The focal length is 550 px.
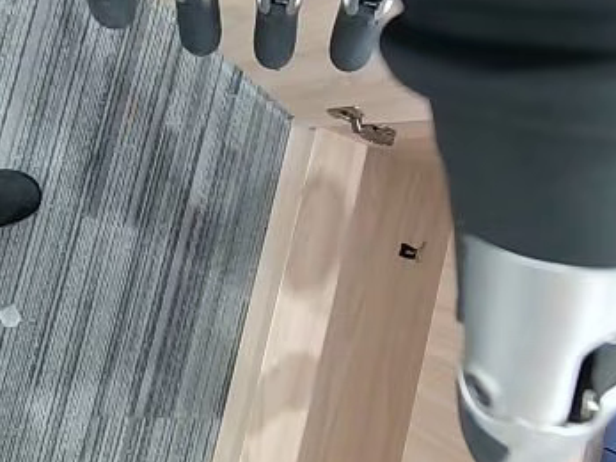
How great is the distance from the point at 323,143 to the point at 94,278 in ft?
1.156

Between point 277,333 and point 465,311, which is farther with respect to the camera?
point 277,333

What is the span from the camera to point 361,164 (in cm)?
81.9

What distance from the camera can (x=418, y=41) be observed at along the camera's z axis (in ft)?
0.222

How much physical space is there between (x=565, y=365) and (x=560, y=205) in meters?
0.030

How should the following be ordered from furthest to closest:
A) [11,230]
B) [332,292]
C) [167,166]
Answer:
[332,292] → [167,166] → [11,230]

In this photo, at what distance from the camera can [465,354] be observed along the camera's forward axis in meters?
0.100

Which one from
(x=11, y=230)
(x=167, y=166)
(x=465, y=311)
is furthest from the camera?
(x=167, y=166)

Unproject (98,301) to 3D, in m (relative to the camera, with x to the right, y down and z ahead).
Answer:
(-0.256, 0.085, 0.658)

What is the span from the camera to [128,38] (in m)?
0.628

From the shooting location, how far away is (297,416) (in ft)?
2.670

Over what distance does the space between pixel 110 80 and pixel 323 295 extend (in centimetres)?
41.4

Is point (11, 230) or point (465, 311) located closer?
point (465, 311)

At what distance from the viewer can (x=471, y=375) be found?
0.326 ft

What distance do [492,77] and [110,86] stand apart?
0.637 metres

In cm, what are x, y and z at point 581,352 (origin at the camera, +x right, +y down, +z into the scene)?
(3.9, 1.7, 8.7)

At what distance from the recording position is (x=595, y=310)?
0.267ft

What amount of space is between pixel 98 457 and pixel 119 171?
1.193ft

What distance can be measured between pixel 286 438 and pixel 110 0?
74.5 cm

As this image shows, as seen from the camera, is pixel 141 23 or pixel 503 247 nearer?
pixel 503 247

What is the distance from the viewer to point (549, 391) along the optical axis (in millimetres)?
92

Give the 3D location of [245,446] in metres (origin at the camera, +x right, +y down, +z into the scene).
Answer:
(-0.086, 0.289, 0.763)

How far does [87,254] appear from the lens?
2.101 feet
